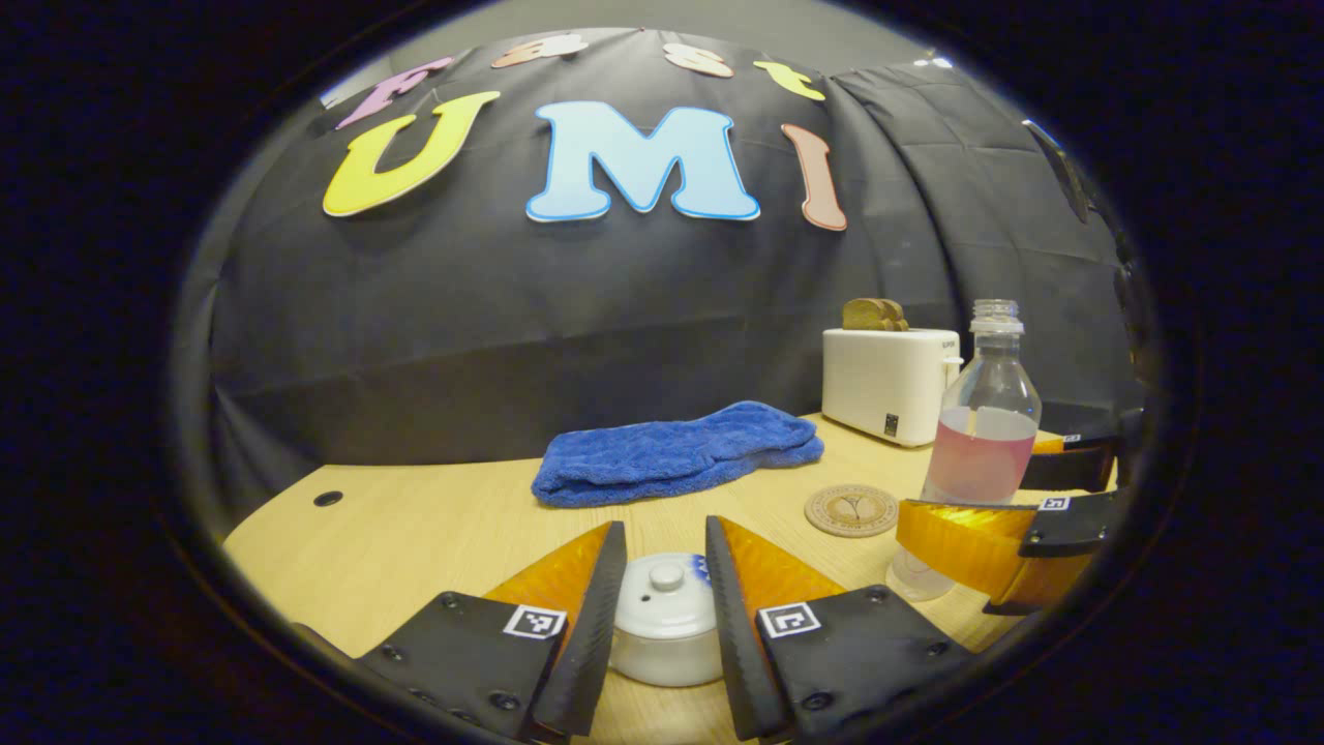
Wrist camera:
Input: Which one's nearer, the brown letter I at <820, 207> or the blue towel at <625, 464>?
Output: The blue towel.
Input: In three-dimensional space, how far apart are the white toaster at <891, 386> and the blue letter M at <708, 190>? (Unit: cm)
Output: Around 45.2 cm.
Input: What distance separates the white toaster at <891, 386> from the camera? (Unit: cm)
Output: Around 37.5 cm.
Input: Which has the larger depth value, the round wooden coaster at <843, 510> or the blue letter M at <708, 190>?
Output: The blue letter M.
